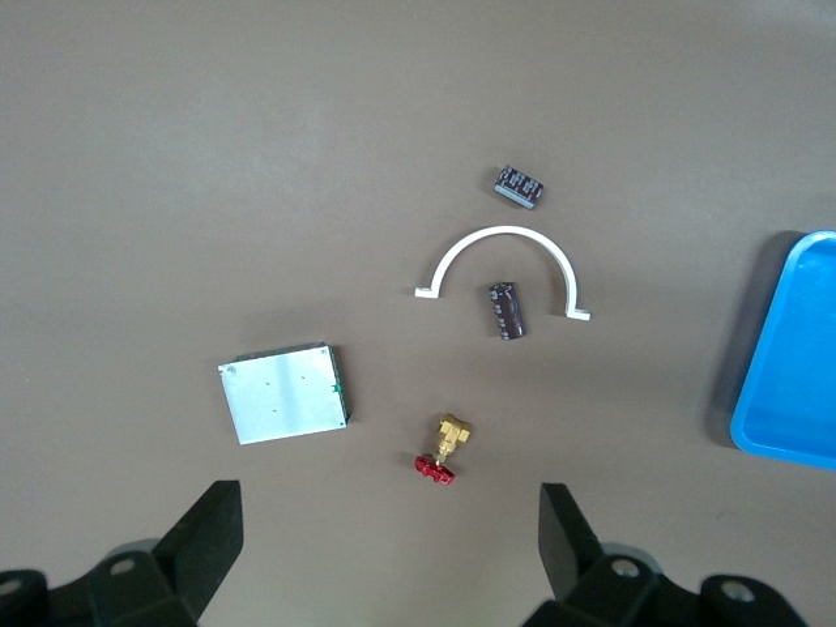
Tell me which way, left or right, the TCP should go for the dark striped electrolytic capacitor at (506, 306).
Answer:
Right
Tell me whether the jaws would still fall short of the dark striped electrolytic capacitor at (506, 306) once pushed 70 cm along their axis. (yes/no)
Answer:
No
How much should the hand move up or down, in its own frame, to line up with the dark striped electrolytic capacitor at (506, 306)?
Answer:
Up by 4.1 cm
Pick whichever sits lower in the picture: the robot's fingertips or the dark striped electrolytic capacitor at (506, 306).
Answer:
The robot's fingertips
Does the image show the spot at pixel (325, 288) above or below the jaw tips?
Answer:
Above
